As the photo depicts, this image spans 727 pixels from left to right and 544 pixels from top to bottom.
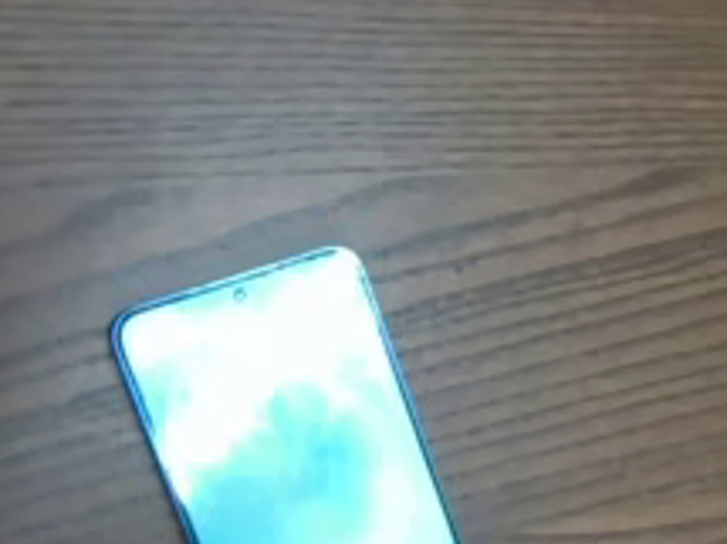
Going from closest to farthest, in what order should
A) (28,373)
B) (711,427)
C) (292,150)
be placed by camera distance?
1. (28,373)
2. (292,150)
3. (711,427)

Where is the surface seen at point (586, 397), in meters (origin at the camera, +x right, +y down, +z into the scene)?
(0.077, 0.043, 0.372)

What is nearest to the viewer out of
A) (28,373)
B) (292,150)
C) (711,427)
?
(28,373)

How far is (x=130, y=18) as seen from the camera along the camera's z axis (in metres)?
0.352

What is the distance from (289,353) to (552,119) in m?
0.123

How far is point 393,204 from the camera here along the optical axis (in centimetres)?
36.4

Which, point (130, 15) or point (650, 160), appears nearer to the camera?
point (130, 15)

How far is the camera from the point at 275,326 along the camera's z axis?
340 mm

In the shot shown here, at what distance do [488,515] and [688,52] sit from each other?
18.4cm

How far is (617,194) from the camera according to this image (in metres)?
0.384

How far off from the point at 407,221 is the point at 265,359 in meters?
0.066

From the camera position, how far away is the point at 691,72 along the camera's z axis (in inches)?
15.67

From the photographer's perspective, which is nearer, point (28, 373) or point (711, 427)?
point (28, 373)

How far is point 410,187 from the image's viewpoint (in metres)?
0.366

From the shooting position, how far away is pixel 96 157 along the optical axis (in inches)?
13.55

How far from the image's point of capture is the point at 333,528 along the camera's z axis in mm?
337

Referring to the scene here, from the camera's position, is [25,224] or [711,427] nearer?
[25,224]

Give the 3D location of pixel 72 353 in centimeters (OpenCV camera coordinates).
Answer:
(-8.0, 2.4, 33.5)

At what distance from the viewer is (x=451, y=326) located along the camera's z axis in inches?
14.30

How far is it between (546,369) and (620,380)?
0.094 ft

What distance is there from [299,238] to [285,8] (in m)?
0.072

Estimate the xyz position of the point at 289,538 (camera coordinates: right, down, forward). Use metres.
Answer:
(-0.022, 0.080, 0.334)
